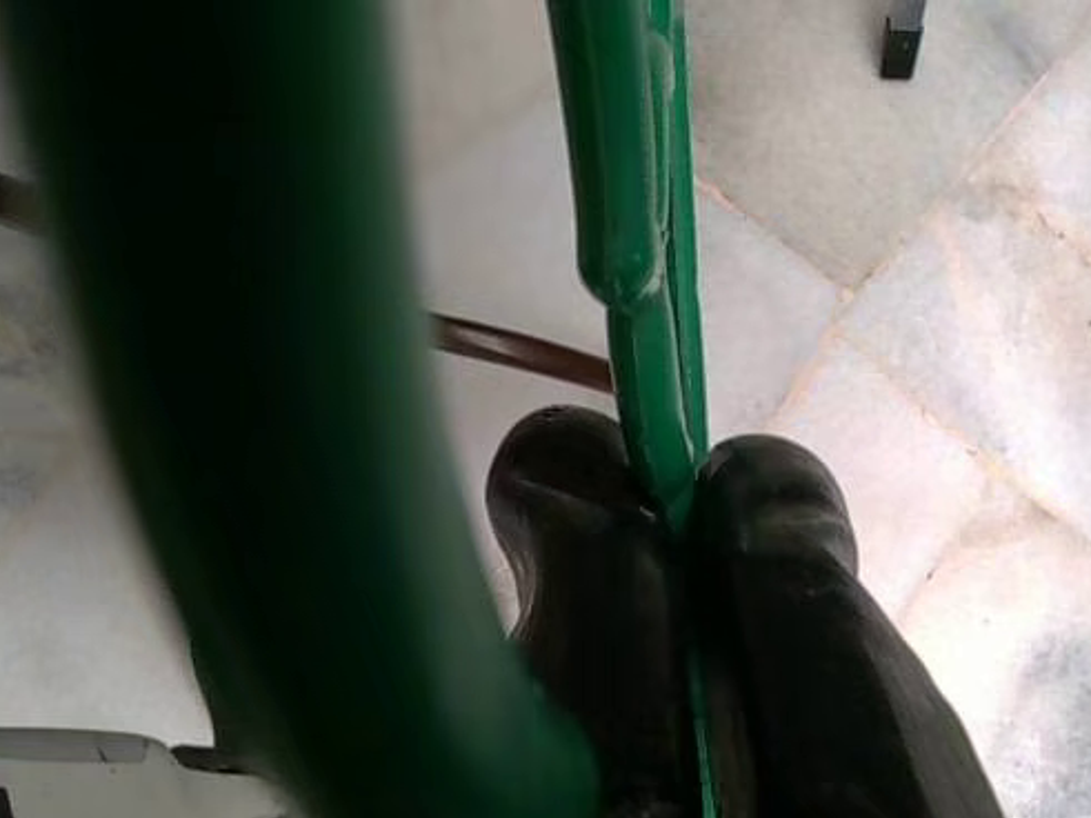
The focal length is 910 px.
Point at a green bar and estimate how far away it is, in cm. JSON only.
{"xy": [223, 176], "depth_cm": 5.3}
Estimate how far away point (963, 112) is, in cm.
62.3
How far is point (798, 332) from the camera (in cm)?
62.7
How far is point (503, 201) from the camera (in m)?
0.631
